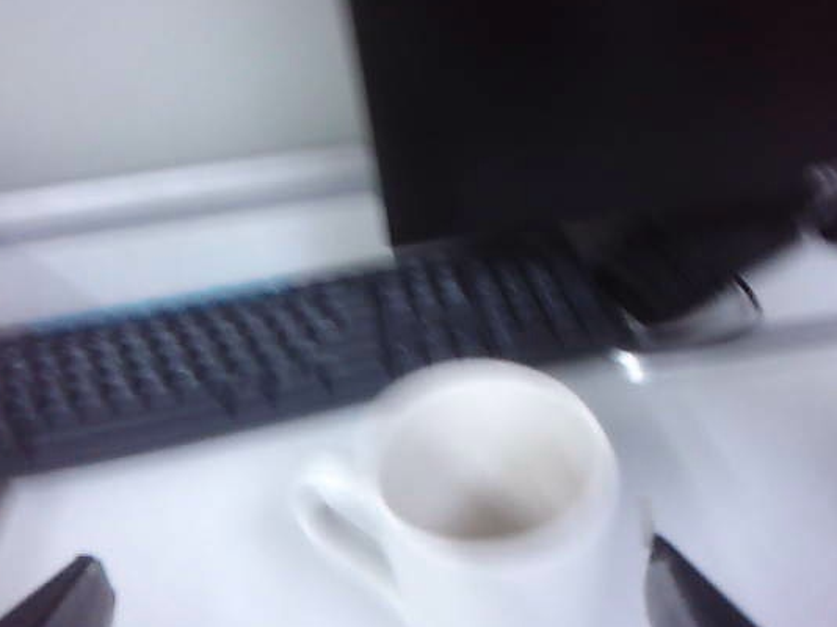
Q: How far is the black keyboard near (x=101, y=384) in front of your fingers, counting only the direction they point?
A: Around 28.6 cm forward.
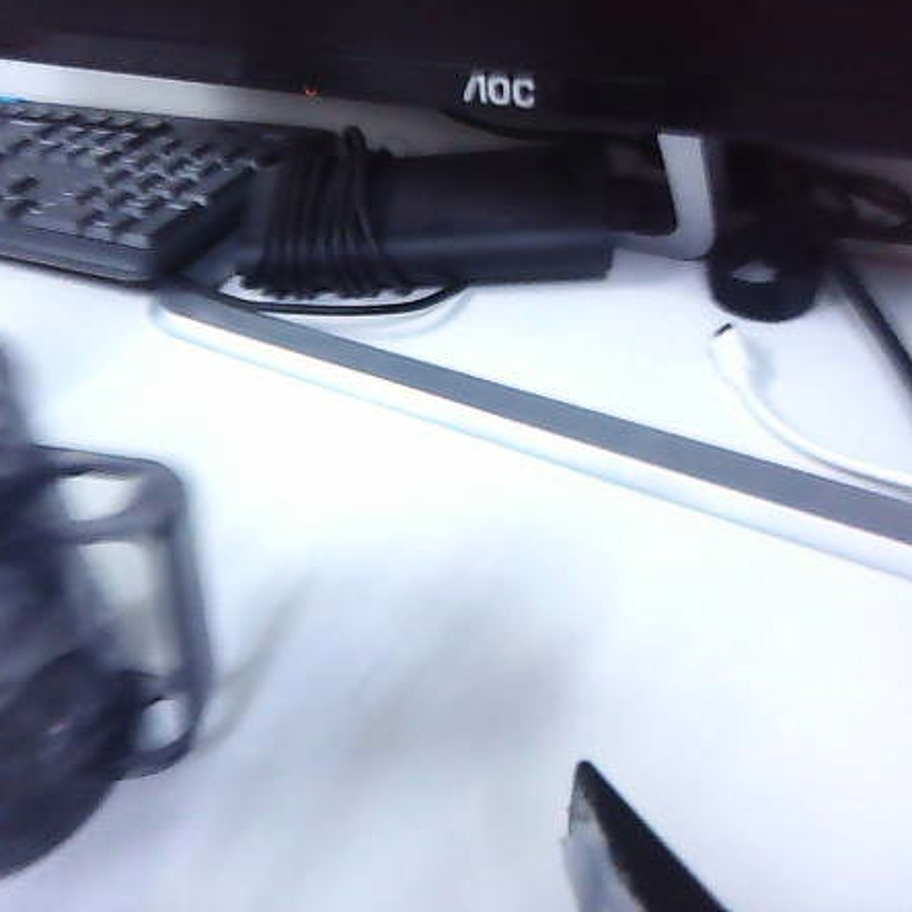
Q: How far is the black keyboard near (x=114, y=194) in front of your fingers, counting only the direction they point?
A: Around 33.0 cm forward.
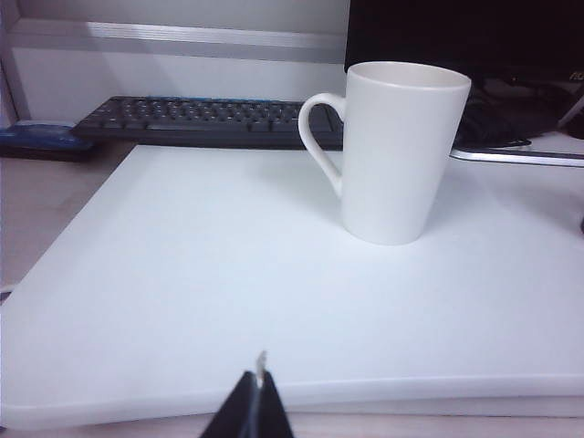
Q: How far is the black keyboard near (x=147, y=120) in front of your fingers, counting only the direction they point?
A: Around 39.3 cm forward.
